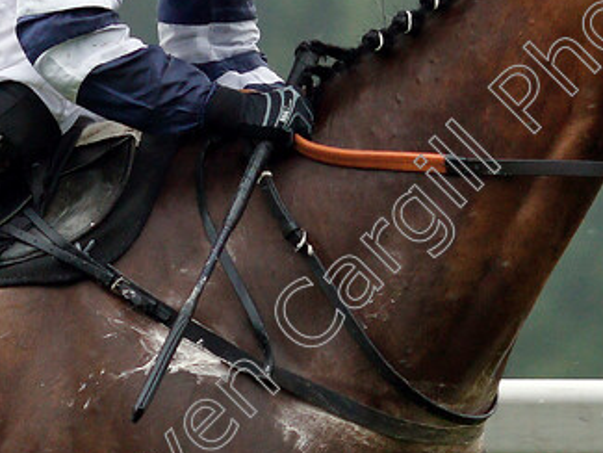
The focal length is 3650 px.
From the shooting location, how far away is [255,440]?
632cm

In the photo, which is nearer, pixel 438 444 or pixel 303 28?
pixel 438 444

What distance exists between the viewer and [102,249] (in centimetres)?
667

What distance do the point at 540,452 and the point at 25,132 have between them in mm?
2376

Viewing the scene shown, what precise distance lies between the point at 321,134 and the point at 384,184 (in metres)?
0.28

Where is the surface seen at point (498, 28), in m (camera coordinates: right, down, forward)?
(0.36, -0.36, 6.70)

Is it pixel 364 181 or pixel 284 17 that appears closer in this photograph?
pixel 364 181

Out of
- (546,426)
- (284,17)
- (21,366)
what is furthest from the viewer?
(284,17)

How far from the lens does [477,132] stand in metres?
6.67

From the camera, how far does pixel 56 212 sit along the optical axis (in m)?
6.80

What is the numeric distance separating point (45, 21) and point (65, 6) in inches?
2.6

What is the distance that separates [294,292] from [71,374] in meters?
0.44

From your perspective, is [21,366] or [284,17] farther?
[284,17]

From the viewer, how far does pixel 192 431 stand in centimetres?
633

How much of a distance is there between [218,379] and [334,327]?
264mm

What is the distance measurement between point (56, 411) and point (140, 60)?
0.64m

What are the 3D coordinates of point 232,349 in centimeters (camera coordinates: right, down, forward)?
(-12, 22, 648)

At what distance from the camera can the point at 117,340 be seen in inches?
256

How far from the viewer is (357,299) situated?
21.7 ft

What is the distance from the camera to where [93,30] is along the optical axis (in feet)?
21.1

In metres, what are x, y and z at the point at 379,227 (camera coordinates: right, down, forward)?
(0.14, 0.00, 6.67)

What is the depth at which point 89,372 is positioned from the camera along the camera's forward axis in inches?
255

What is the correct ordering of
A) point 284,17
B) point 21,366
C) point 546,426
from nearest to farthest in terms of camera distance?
point 21,366, point 546,426, point 284,17
